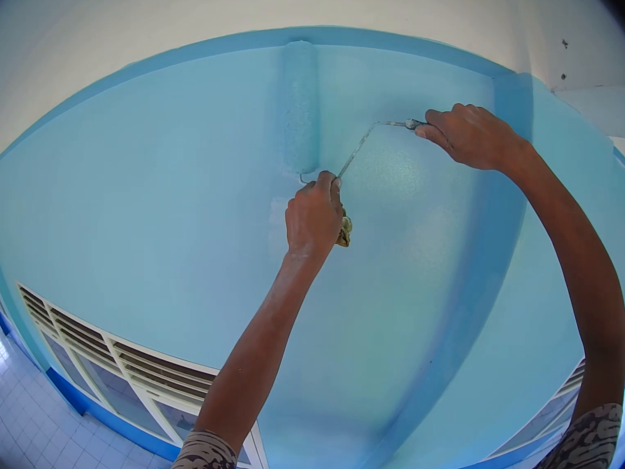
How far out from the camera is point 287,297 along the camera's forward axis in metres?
0.301

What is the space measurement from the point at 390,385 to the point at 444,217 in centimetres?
52.3

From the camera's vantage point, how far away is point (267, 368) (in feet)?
0.923

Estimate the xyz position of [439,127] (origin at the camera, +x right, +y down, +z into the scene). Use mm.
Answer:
(165, -139, 276)

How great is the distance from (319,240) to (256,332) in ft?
0.468

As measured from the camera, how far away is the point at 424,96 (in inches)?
15.61

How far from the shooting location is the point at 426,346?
0.567m

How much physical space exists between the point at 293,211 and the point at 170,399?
3.752 feet

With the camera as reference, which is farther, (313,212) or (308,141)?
(308,141)

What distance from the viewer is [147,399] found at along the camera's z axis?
0.896 meters

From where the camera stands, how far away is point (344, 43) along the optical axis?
337 millimetres

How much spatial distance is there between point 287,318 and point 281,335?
0.024 metres

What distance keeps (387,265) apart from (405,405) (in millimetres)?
546

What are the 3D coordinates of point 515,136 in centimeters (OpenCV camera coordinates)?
(22.9, -11.3, 19.9)

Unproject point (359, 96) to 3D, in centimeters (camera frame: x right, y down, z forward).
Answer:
(8.7, -24.9, 40.4)

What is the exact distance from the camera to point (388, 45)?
1.088 ft

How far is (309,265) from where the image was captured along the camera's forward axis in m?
0.322

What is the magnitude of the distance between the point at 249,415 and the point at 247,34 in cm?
56.7

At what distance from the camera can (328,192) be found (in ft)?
1.161
